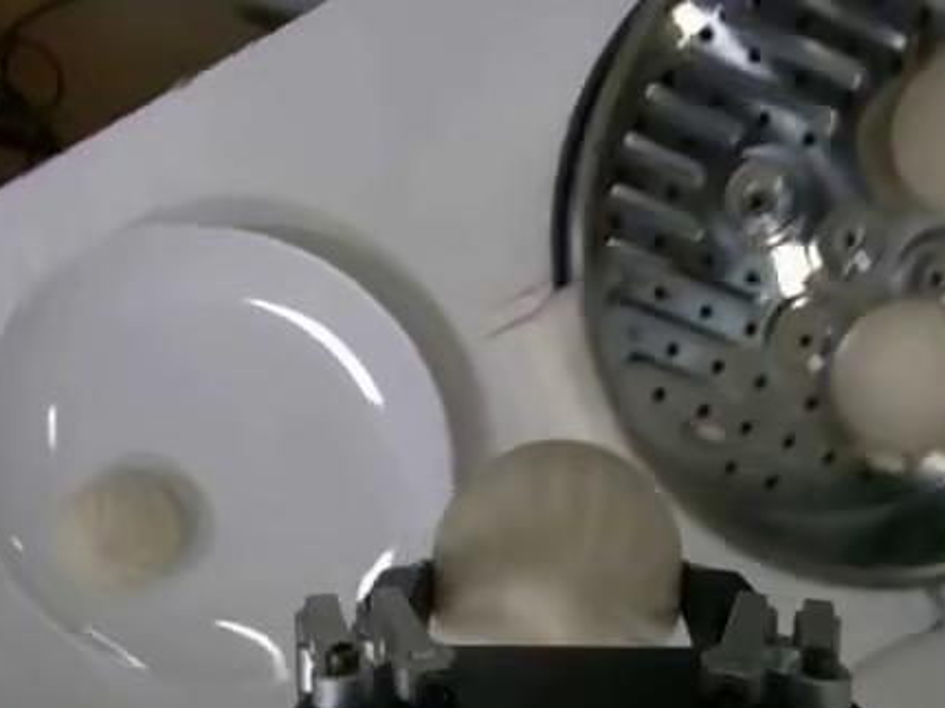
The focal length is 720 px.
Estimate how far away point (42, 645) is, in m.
0.519
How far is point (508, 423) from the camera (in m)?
0.510
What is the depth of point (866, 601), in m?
0.561
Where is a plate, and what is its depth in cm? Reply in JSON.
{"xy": [203, 361], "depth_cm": 47.9}
